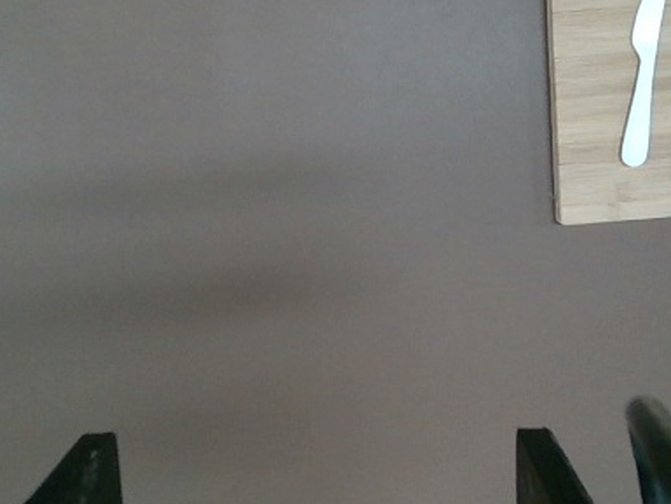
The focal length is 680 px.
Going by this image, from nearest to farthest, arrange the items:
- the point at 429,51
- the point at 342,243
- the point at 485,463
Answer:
the point at 429,51 → the point at 342,243 → the point at 485,463

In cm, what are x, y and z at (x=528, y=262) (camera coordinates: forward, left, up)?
(61.8, -17.8, -0.9)

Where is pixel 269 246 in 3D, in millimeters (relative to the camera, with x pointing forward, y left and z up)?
(620, 60, 6)

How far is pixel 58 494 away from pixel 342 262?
49.9cm

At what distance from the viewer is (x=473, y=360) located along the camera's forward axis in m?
0.639

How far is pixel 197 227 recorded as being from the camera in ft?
2.027

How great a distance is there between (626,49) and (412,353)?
0.333 metres

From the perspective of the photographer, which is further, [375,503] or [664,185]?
[375,503]

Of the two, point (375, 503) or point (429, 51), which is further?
point (375, 503)

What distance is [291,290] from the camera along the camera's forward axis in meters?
0.629

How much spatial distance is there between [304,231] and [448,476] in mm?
278

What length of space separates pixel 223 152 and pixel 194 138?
2.9 cm

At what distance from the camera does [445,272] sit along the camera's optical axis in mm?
622

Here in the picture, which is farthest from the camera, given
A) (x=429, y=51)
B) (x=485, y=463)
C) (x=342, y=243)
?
(x=485, y=463)

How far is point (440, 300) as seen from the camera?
0.628 metres

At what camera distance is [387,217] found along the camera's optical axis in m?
0.612

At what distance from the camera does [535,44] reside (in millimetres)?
575

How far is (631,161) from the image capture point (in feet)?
1.903

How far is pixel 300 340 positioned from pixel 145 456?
18.8cm

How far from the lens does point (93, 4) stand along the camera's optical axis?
57.6cm

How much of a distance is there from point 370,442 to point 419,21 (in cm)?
39.3

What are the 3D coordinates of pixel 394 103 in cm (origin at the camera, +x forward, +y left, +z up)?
(59.0, -5.3, 13.2)

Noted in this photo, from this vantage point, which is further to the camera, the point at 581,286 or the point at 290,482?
the point at 290,482
